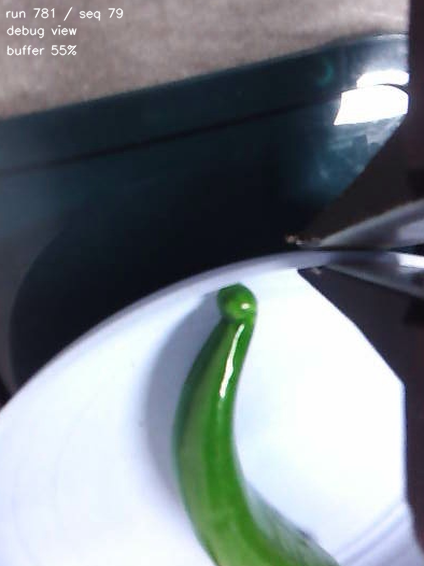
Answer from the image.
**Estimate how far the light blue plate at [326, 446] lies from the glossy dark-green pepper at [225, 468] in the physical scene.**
roughly 5.6 cm

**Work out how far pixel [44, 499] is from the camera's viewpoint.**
roughly 16.1 cm

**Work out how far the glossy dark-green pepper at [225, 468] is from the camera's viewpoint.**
roughly 15.6 cm

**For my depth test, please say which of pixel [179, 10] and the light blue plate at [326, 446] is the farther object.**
the light blue plate at [326, 446]

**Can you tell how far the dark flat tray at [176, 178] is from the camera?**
roughly 13.9 cm

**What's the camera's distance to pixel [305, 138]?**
roughly 13.9 cm

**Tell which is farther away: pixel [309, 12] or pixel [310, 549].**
pixel [310, 549]

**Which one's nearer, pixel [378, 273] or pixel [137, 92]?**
pixel [378, 273]

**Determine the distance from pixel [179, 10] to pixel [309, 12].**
roughly 3.5 cm

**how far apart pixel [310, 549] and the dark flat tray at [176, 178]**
roughly 15.8 cm

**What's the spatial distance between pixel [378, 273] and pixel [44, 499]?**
roughly 12.9 cm

